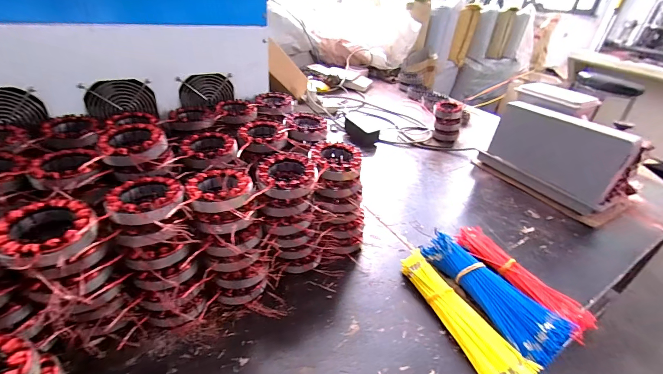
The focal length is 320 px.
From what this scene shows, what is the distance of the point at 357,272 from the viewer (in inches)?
22.22

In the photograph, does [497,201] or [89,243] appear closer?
[89,243]

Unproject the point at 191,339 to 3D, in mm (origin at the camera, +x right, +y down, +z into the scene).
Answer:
(-192, 208, 438)

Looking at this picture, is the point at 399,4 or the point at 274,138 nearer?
the point at 274,138

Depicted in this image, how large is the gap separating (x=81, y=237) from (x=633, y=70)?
2.846 metres

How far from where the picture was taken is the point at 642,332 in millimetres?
1199

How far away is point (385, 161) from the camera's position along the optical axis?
0.943 metres

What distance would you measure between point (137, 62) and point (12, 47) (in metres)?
0.164

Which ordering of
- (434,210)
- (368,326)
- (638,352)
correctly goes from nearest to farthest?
(368,326) → (434,210) → (638,352)

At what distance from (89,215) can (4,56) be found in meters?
0.346

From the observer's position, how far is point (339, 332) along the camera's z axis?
46.5 centimetres

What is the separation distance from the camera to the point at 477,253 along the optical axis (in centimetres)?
60.2

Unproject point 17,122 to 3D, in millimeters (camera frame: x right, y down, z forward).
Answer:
(-520, -107, 531)

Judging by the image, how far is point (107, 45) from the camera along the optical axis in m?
0.558

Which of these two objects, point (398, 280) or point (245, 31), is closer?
point (398, 280)

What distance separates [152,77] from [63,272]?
41.4 cm

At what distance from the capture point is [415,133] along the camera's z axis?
1098 millimetres

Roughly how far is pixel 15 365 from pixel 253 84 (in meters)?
0.610

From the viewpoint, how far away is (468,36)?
2055 millimetres

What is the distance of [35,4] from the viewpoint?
77.8cm

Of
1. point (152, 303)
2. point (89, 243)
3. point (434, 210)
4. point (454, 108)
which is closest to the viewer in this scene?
point (89, 243)

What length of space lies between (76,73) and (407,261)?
652 millimetres

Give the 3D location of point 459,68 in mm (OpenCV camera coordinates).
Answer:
(867, -801, 2160)
